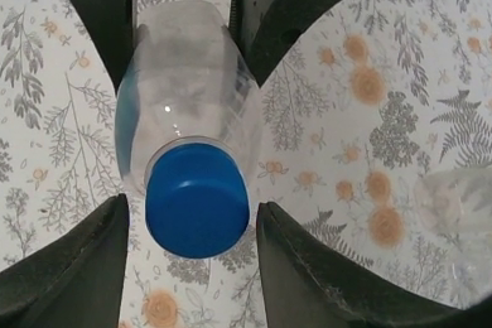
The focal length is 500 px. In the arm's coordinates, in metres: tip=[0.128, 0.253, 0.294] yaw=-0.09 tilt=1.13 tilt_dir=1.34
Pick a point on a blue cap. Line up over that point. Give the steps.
Blue cap: pixel (197, 198)
Going straight down, the gripper lands at: (192, 210)
Offset right in the picture: about -0.001 m
Offset up in the picture: about 0.003 m
Picture right, in the arm's axes = (cos(yaw), sin(yaw)) = (cos(-0.09), sin(-0.09)) = (0.996, -0.090)
Picture up, in the arm's axes = (-sin(yaw), cos(yaw)) = (0.090, 0.996)
Move = offset right * picture right + offset up * picture up = -0.001 * (0.996, -0.090) + 0.003 * (0.090, 0.996) = (-0.001, 0.003) m
Goal = tip + move = (0.128, 0.253) + (-0.001, 0.003) = (0.127, 0.256) m
Length of the move = sqrt((-0.001)^2 + 0.003^2) = 0.003 m
Lined up to begin with (within 0.02 m)? 0.003 < 0.02, so yes
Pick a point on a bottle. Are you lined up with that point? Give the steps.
Bottle: pixel (188, 120)
Going straight down, the gripper lands at: (192, 210)
Offset right in the picture: about 0.001 m
Offset up in the picture: about 0.030 m
Picture right, in the arm's axes = (cos(yaw), sin(yaw)) = (cos(-0.09), sin(-0.09)) = (0.996, -0.090)
Picture up, in the arm's axes = (-sin(yaw), cos(yaw)) = (0.090, 0.996)
Move = offset right * picture right + offset up * picture up = 0.001 * (0.996, -0.090) + 0.030 * (0.090, 0.996) = (0.004, 0.030) m
Goal = tip + move = (0.128, 0.253) + (0.004, 0.030) = (0.132, 0.283) m
Length of the move = sqrt(0.004^2 + 0.030^2) = 0.030 m
Lined up (within 0.02 m)? 0.030 >= 0.02, so no
